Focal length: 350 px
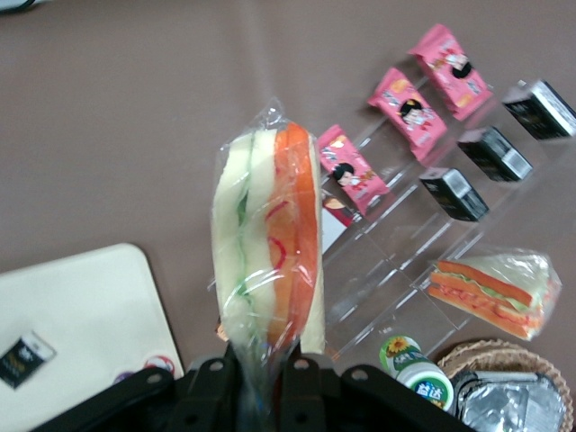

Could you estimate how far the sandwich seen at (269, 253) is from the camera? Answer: 14.3cm
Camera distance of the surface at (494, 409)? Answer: 51.3cm
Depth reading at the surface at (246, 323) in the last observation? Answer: 13.1cm
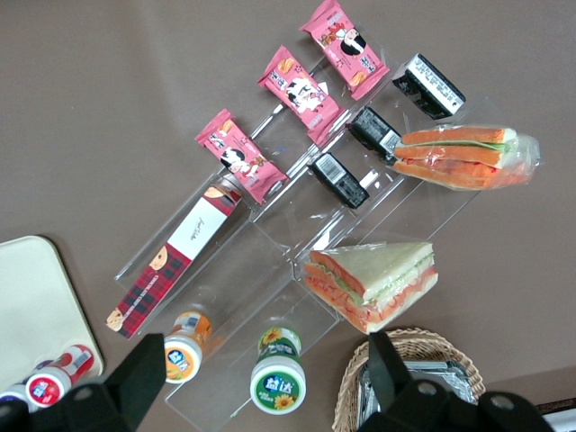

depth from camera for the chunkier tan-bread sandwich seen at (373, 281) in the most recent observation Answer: 30.0cm
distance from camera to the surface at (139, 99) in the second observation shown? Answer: 51.0cm
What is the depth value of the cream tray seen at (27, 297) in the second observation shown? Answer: 56.1cm
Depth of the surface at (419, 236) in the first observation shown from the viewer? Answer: 55.9cm
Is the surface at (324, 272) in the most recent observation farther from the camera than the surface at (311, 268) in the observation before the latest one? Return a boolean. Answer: True
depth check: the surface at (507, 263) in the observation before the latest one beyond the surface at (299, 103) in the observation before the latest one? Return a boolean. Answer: False
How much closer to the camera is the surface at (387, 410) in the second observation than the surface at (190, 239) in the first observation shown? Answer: 46.8cm
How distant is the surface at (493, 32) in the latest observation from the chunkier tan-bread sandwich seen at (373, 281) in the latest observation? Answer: 43.5cm
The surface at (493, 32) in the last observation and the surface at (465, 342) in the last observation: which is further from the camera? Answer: The surface at (465, 342) in the last observation
